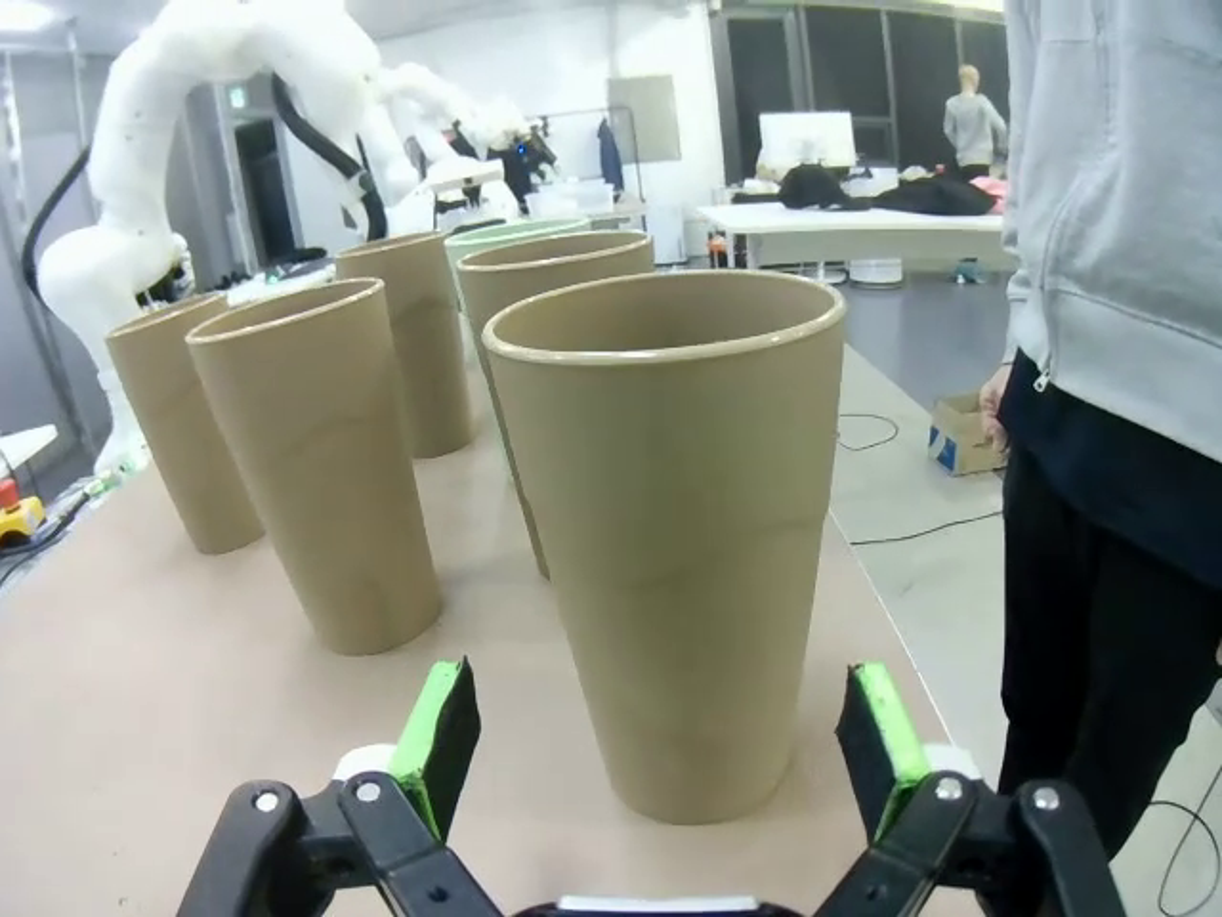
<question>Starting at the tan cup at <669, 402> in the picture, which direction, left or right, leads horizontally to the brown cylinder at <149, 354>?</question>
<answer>left</answer>
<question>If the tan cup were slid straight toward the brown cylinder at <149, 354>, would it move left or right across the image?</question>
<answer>left</answer>
